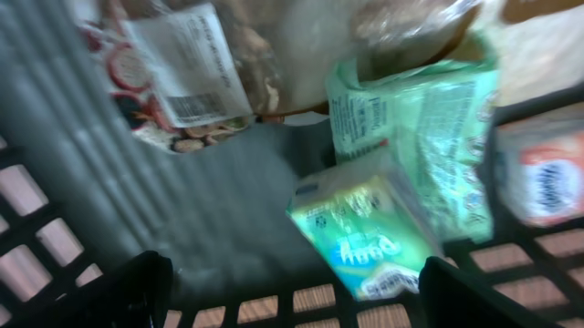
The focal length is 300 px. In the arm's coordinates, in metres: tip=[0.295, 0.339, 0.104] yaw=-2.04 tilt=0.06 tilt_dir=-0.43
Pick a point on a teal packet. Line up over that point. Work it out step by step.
Teal packet: pixel (356, 210)
Where the gripper would land: (291, 202)
Error right in the image ≈ 0.028 m
Error up in the image ≈ 0.002 m
Image right, in the arm's axes = (cos(yaw), sin(yaw)) = (cos(-2.04), sin(-2.04)) = (-0.452, -0.892)
Image up, in the arm's axes = (-sin(yaw), cos(yaw)) = (0.892, -0.452)
Move = error right × image right + error up × image up = 0.028 × (-0.452, -0.892) + 0.002 × (0.892, -0.452) = (-0.011, -0.026) m
Goal = tip + move = (0.295, 0.339) + (-0.011, -0.026) = (0.284, 0.313) m
Distance to move = √((-0.011)² + (-0.026)²) = 0.028 m
Lined up to begin with (within 0.02 m)? 0.028 ≥ 0.02, so no
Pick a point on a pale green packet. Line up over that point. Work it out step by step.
Pale green packet: pixel (422, 109)
Where the gripper would land: (291, 202)
Error right in the image ≈ 0.055 m
Error up in the image ≈ 0.042 m
Image right, in the arm's axes = (cos(yaw), sin(yaw)) = (cos(-2.04), sin(-2.04)) = (-0.452, -0.892)
Image up, in the arm's axes = (-sin(yaw), cos(yaw)) = (0.892, -0.452)
Move = error right × image right + error up × image up = 0.055 × (-0.452, -0.892) + 0.042 × (0.892, -0.452) = (0.013, -0.068) m
Goal = tip + move = (0.295, 0.339) + (0.013, -0.068) = (0.308, 0.271) m
Distance to move = √(0.013² + (-0.068)²) = 0.069 m
Lined up to begin with (within 0.02 m)? 0.069 ≥ 0.02, so no
